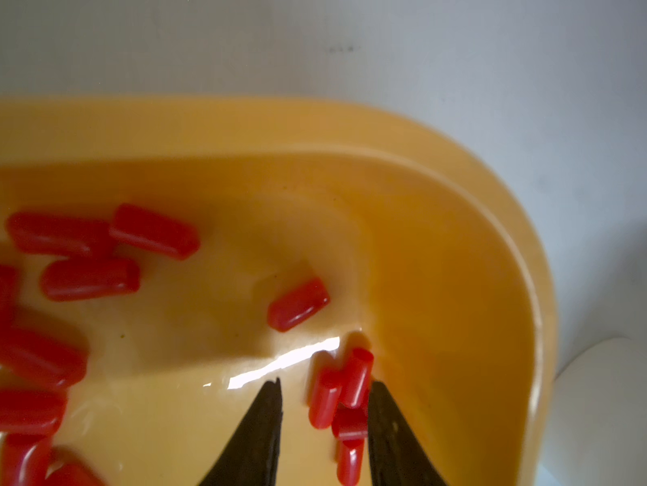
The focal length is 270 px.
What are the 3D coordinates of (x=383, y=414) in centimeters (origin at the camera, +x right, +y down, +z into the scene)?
(1.7, 4.5, 7.7)

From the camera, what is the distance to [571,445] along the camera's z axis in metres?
0.154

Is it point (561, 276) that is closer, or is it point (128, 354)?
point (128, 354)

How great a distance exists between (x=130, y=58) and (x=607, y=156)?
20.2 cm

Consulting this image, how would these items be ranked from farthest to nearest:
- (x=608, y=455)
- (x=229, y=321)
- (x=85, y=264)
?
1. (x=608, y=455)
2. (x=229, y=321)
3. (x=85, y=264)

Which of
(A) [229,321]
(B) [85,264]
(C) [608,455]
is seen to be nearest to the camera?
(B) [85,264]

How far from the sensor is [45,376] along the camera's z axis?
0.278ft

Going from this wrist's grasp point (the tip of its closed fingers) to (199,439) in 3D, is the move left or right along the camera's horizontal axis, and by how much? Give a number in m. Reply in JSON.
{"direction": "left", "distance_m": 0.052}

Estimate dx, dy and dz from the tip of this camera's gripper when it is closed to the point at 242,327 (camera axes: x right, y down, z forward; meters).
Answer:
(-0.032, -0.020, 0.009)

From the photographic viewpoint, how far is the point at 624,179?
0.452 ft

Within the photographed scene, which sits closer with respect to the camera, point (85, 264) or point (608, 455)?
point (85, 264)

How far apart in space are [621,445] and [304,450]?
16.1 cm

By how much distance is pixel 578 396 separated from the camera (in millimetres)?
159

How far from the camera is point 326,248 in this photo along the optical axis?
0.342 feet

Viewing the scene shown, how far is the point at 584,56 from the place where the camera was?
4.51 inches

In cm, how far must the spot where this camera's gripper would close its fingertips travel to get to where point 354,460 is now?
5.6

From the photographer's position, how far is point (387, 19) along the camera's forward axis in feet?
0.303

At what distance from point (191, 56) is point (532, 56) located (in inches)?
5.08

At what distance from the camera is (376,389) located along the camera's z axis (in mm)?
88

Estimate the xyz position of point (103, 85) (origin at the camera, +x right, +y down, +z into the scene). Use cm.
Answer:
(-6.4, -4.2, 7.8)

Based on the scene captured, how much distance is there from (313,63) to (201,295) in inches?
3.32

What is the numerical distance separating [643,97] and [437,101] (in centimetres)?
11.2

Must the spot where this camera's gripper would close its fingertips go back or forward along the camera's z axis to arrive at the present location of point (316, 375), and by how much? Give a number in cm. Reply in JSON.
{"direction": "forward", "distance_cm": 2.3}

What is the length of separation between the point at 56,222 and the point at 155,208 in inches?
0.97

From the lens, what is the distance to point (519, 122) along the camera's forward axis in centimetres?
11.5

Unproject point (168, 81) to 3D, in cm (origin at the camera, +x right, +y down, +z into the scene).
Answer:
(-4.7, -4.6, 8.2)
